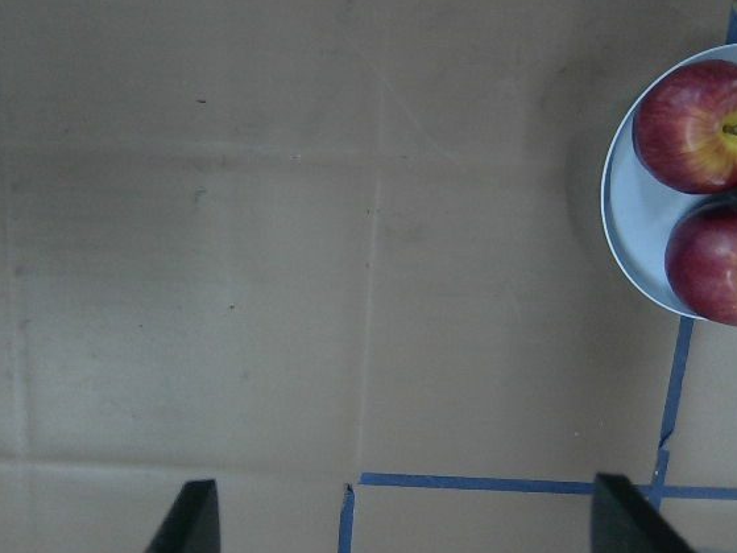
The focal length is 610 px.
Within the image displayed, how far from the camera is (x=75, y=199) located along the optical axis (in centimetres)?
41.0

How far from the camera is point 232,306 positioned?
0.432m

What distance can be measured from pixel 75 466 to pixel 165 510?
0.073 m

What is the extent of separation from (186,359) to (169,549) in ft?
1.098

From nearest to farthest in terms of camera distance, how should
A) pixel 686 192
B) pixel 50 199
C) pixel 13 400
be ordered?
1. pixel 686 192
2. pixel 50 199
3. pixel 13 400

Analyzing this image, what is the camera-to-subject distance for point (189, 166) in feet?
1.343

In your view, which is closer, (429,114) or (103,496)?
(429,114)

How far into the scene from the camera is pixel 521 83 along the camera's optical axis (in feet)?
1.340

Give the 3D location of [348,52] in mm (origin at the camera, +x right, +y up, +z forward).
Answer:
(-13, 147, 400)

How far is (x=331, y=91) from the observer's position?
0.404 metres

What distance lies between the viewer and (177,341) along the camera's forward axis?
1.420 feet

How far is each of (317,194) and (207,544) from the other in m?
0.304

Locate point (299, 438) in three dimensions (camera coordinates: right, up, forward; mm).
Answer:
(-50, -119, 451)

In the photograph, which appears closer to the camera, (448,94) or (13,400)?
(448,94)

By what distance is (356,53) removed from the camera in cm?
40.0

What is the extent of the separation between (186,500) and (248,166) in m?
0.307

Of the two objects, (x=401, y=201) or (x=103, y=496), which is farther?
(x=103, y=496)

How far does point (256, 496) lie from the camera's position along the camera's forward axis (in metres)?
0.459

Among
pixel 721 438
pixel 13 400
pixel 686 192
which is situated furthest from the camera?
pixel 721 438

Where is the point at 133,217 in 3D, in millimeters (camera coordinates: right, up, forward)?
(-160, 40, 414)

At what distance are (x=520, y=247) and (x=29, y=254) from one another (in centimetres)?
33.9

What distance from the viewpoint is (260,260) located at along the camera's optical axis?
1.392ft

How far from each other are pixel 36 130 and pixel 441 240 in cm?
28.1
